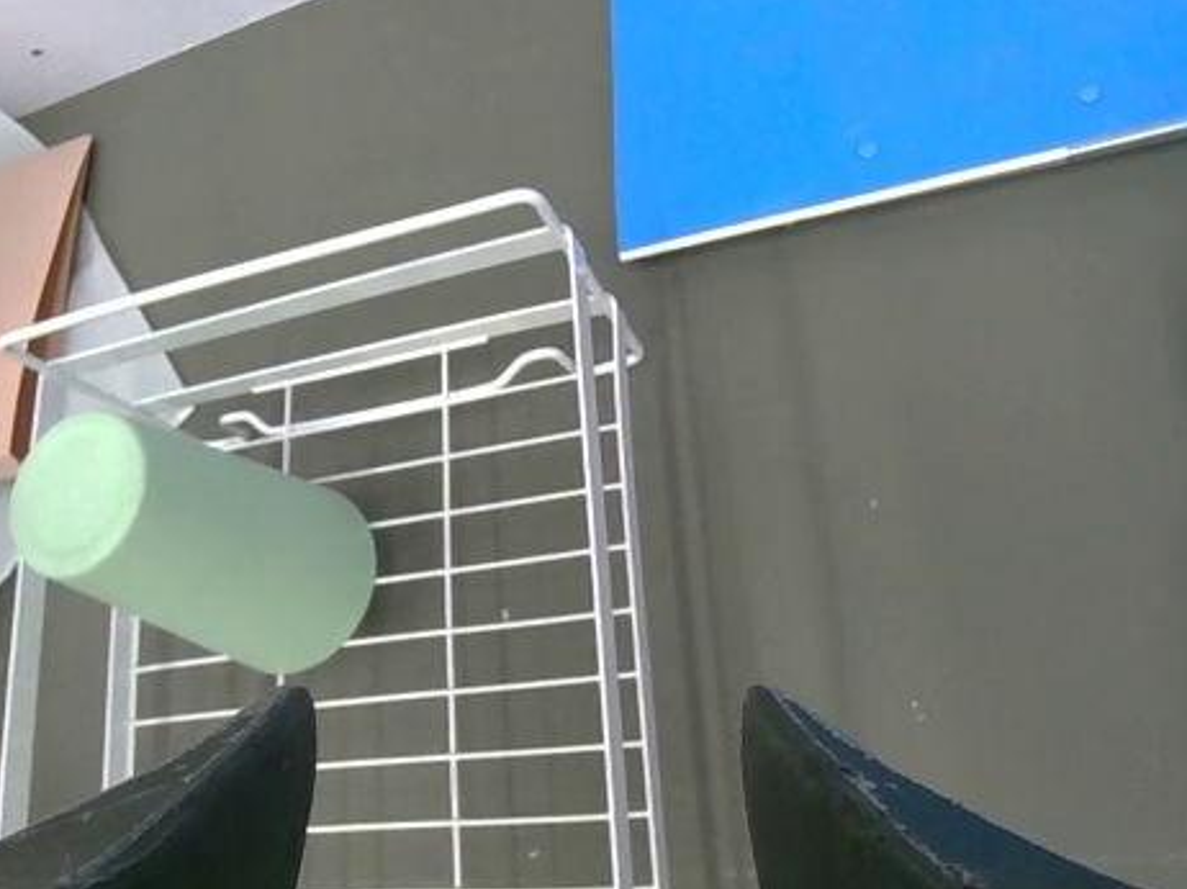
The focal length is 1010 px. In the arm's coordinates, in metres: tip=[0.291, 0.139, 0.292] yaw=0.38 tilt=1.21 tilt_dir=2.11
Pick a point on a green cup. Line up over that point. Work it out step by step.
Green cup: at (193, 545)
Where the gripper would land: (807, 826)
Gap right in the picture ≈ -0.175 m
Gap up in the picture ≈ 0.087 m
Picture right, in the arm's axes = (cos(yaw), sin(yaw)) = (cos(0.38), sin(0.38)) = (0.929, 0.371)
Picture up, in the arm's axes = (-sin(yaw), cos(yaw)) = (-0.371, 0.929)
Move = gap right × picture right + gap up × picture up = -0.175 × (0.929, 0.371) + 0.087 × (-0.371, 0.929) = (-0.195, 0.016) m
Target = tip + move = (0.291, 0.139) + (-0.195, 0.016) = (0.096, 0.155) m
Length of the move = √((-0.195)² + 0.016²) = 0.196 m
Lined up before moving (within 0.02 m)? 0.196 ≥ 0.02, so no
